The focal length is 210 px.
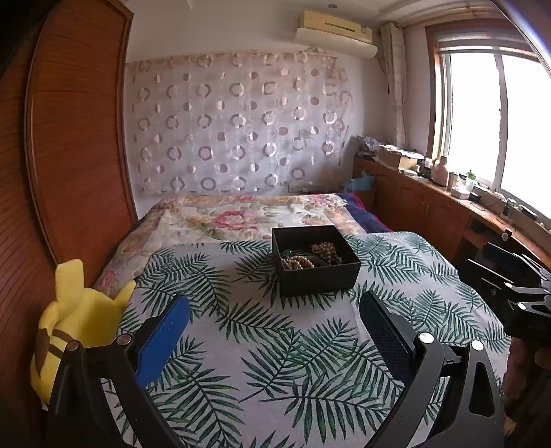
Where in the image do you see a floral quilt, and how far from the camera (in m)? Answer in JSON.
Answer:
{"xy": [241, 214], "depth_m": 1.277}

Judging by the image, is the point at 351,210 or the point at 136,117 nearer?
the point at 351,210

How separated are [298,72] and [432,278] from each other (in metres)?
2.128

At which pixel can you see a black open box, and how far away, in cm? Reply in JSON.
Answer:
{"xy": [319, 277], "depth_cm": 31.1}

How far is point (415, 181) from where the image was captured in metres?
1.360

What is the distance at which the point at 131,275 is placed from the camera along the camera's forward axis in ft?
2.097

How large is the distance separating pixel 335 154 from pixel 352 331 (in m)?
2.162

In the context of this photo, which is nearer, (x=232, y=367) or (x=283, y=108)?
(x=232, y=367)

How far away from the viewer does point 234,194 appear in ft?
7.111

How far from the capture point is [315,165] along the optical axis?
2.136 m

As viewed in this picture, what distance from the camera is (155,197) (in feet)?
6.544

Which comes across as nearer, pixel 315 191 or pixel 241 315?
pixel 241 315

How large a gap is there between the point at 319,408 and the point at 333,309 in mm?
156

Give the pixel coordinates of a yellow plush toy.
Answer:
(79, 324)

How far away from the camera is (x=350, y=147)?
2.118m

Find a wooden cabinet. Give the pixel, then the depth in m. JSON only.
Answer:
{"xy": [430, 203], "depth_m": 1.227}

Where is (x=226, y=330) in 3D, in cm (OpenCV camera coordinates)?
(-6.7, 13.3, 26.7)

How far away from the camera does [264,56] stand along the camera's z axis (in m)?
1.511

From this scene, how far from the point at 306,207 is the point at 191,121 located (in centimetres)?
139.6

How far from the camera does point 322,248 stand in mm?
385

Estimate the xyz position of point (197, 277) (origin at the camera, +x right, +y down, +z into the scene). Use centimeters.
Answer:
(-13.9, 7.8, 35.7)

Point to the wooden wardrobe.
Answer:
(69, 155)

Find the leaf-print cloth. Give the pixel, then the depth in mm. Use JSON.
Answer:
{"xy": [269, 345], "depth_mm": 250}
